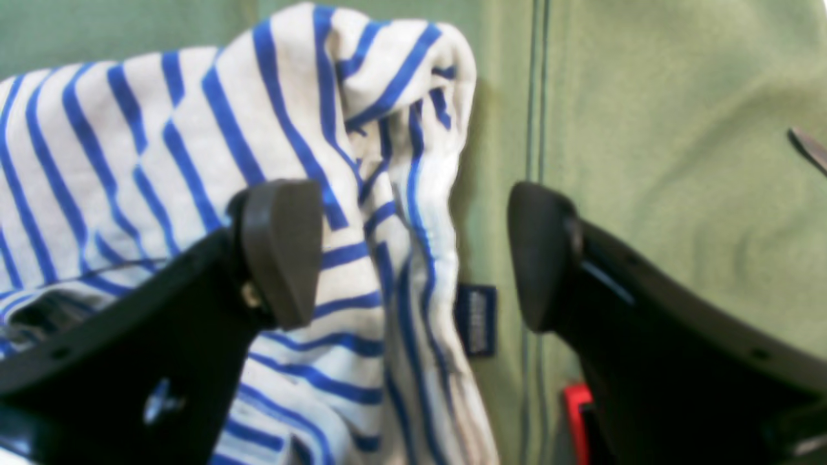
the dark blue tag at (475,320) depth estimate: 6.1 inches
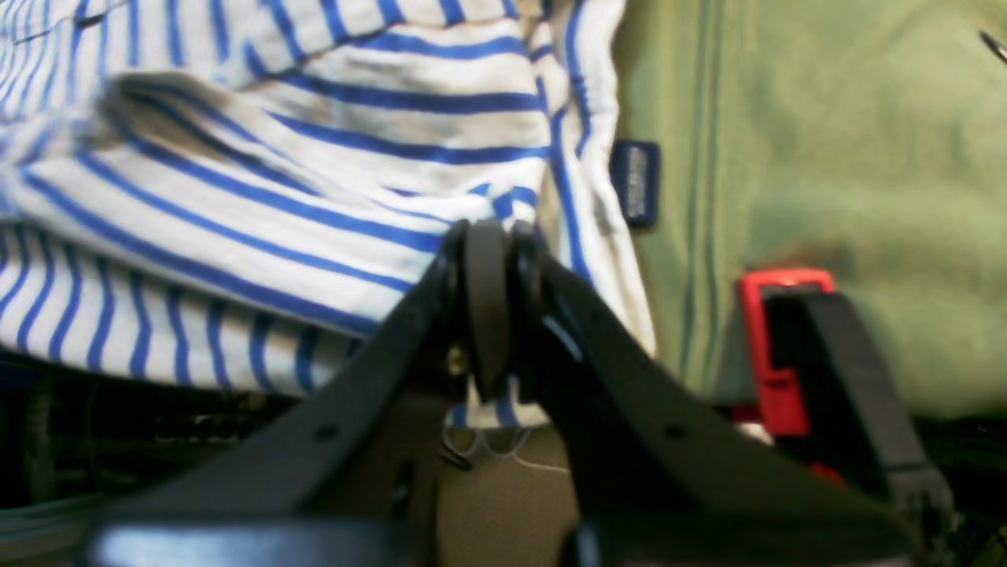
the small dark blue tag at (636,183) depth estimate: 6.4 inches
